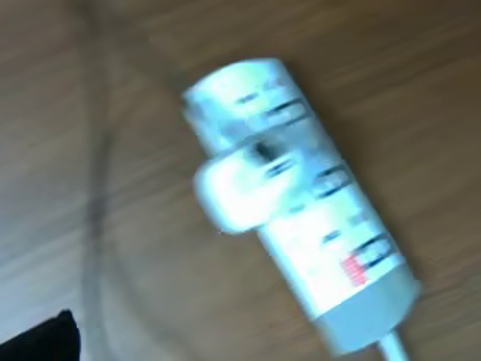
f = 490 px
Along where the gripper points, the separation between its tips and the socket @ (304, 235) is 0.194 meters.
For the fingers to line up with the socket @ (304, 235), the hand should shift 0.006 meters to the left.
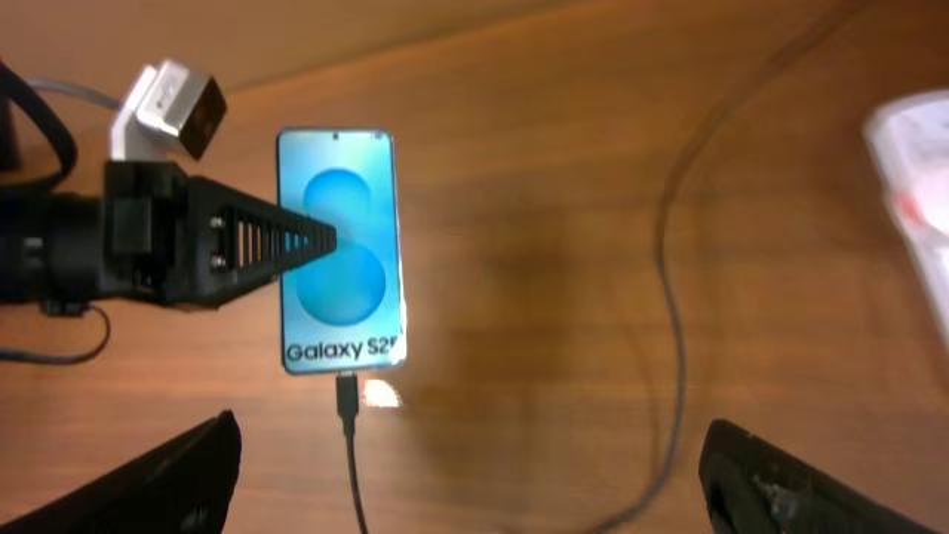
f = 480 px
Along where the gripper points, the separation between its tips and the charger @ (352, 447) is 0.231 meters.
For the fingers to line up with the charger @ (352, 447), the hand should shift 0.100 meters to the left.
